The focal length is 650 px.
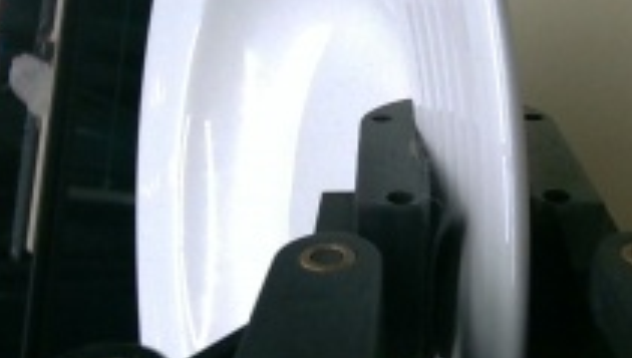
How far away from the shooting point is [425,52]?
10.1cm

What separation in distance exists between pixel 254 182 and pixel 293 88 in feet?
0.118

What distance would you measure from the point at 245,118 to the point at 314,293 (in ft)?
0.531

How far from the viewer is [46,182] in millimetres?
1213

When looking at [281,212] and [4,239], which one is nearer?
[281,212]

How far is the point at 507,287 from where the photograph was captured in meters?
0.075

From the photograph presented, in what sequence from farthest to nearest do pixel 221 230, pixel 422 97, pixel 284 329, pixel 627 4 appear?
pixel 221 230
pixel 627 4
pixel 422 97
pixel 284 329

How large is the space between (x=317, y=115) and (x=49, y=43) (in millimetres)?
1287

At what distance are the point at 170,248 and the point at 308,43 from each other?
9.9 centimetres

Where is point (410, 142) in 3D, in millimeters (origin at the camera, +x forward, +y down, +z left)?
(101, -6, -15)

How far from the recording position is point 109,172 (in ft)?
5.607

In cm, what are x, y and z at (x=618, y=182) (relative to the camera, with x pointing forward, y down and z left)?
(15.9, 0.1, -7.8)

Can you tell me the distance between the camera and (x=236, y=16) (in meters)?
0.222

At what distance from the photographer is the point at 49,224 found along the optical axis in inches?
46.63

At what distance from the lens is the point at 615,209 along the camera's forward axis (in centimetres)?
15.9

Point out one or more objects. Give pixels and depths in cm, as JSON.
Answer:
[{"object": "plate", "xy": [284, 106], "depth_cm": 21.4}]

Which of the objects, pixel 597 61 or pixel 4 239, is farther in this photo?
pixel 4 239

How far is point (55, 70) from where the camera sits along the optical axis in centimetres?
126.6
